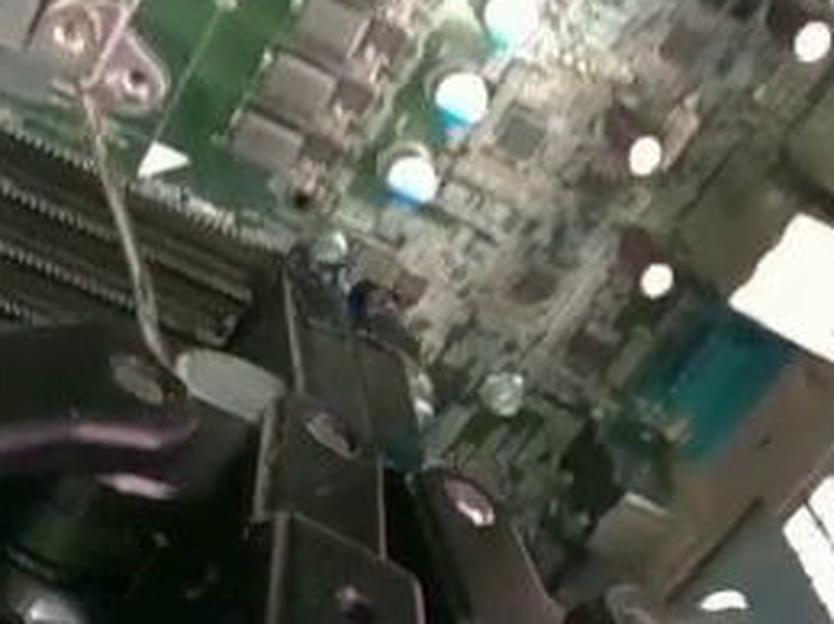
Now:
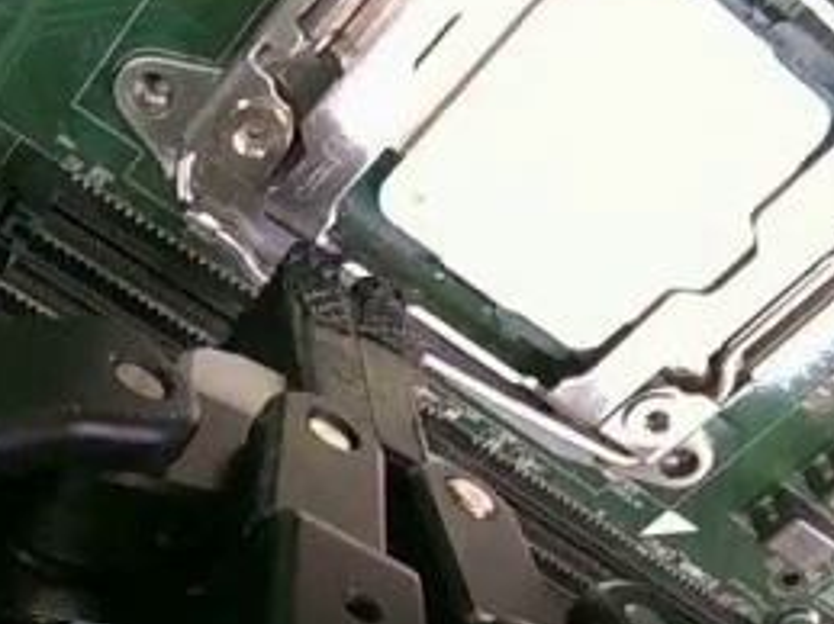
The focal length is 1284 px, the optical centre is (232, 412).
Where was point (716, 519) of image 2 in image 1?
[201, 145]
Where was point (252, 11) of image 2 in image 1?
out of view
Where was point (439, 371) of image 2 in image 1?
out of view
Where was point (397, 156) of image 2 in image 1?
out of view
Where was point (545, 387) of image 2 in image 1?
out of view
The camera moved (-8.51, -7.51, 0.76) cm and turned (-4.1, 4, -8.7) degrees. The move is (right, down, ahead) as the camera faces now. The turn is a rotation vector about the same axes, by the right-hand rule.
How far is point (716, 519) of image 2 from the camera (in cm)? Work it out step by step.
In image 1: (201, 145)
Lens distortion: small
Corrected for the turn = (201, 145) rotated by (4.1, -4, 8.7) degrees = (159, 38)
Parallax in x = 159 - 716 = -557 px
Pixels from centre = 159 - 232 = -73 px
Depth = (focal length * move right - pixels from centre * move ahead) / parallax = (1284 * (-8.51) - (-73) * 0.76) / (-557) = (-10926.84 - (-55.48)) / (-557) = -10871.36 / (-557) = 19.5 cm
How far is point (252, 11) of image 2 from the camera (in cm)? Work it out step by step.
In image 1: out of view, so can't triangulate
Depth by eye ≈ 15.3 cm
